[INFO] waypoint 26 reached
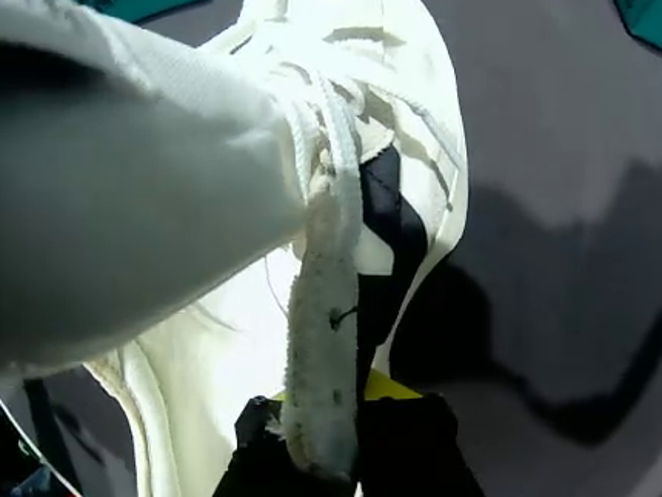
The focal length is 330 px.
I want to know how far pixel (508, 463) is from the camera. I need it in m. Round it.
Pixel (508, 463) sits about 0.15 m away.
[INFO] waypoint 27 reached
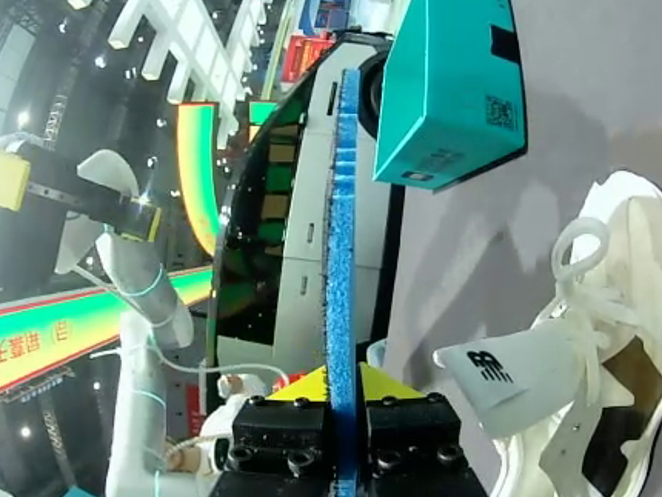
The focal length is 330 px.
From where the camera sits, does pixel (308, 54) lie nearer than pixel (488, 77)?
no
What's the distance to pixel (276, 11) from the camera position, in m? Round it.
I'd say 5.85 m.
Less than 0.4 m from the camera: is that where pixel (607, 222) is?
yes
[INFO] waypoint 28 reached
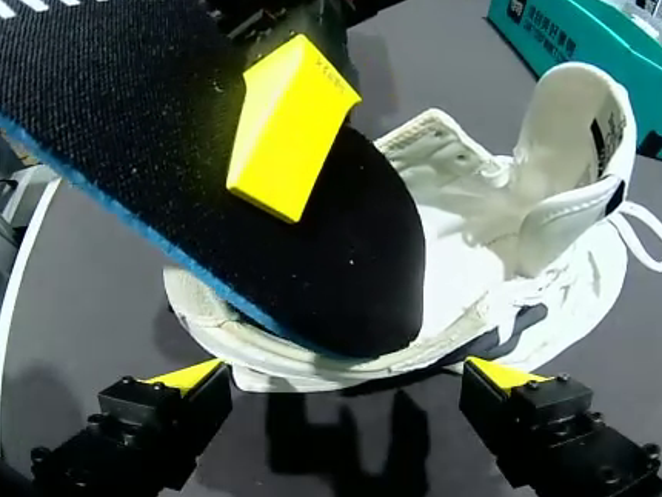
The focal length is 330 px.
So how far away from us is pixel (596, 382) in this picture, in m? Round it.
Close to 0.17 m.
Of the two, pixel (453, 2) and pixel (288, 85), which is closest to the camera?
That would be pixel (288, 85).
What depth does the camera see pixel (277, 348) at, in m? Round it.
I'd say 0.11 m.
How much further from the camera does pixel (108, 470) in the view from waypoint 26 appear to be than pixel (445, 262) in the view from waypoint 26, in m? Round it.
Something like 0.06 m.
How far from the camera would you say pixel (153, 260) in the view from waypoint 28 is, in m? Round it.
Somewhere near 0.23 m.
